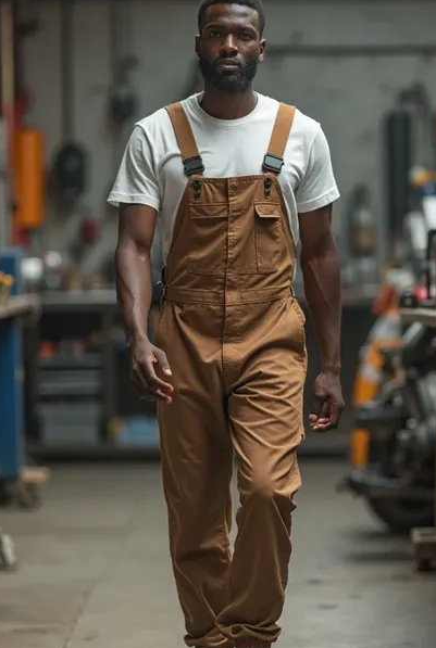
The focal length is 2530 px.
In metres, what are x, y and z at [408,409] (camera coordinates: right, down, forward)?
(0.74, 0.33, 9.78)

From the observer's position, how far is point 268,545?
17.8ft

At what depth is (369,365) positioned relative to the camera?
1285 cm

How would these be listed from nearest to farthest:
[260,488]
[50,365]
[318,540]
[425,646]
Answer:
[260,488], [425,646], [318,540], [50,365]

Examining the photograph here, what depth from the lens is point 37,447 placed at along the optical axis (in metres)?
14.8

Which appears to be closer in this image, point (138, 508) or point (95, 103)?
point (138, 508)

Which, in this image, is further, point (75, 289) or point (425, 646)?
point (75, 289)

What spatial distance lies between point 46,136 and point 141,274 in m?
10.7

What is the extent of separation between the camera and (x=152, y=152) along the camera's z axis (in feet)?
18.3

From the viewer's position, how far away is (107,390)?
1485 cm

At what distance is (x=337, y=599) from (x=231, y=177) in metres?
2.93

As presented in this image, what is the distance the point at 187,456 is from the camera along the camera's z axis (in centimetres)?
566

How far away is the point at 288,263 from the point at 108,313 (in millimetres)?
9181

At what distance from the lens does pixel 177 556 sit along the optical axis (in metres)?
5.76

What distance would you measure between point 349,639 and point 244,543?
178 cm

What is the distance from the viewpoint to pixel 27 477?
462 inches

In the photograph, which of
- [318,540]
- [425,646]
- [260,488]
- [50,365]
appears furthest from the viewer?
[50,365]

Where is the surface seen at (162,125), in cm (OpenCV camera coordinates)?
(-12, -44, 562)

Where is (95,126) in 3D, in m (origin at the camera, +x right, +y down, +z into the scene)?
(-0.79, -1.27, 16.27)

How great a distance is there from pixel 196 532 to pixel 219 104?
0.97 m

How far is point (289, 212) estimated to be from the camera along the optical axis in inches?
224

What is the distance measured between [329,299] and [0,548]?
3.55 meters

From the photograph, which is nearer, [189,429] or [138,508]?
[189,429]
